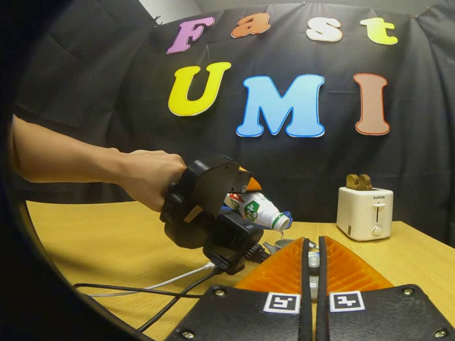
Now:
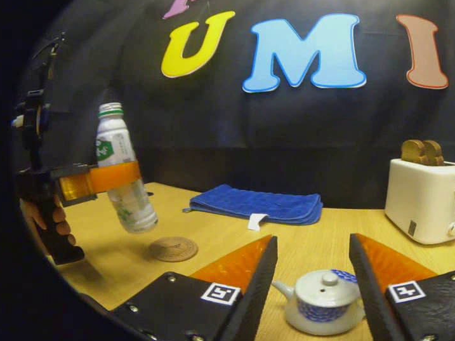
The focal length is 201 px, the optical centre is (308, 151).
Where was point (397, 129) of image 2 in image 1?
[349, 165]
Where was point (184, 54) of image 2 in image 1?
[189, 97]
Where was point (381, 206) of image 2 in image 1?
[334, 217]
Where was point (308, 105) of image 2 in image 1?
[283, 148]
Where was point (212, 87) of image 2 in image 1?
[212, 127]
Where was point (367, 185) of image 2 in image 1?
[326, 204]
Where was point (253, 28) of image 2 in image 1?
[245, 82]
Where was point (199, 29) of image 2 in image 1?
[201, 74]
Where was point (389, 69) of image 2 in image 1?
[343, 120]
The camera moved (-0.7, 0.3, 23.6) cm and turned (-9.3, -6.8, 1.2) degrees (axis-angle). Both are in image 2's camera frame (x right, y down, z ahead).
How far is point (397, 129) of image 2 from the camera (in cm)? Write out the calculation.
Same point in image 1: (349, 165)
Lens distortion: too large to triangulate
Depth by eye ~ 51.9 cm
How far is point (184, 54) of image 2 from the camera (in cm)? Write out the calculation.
Same point in image 1: (189, 97)
Lens distortion: too large to triangulate
Depth by eye ~ 58.1 cm
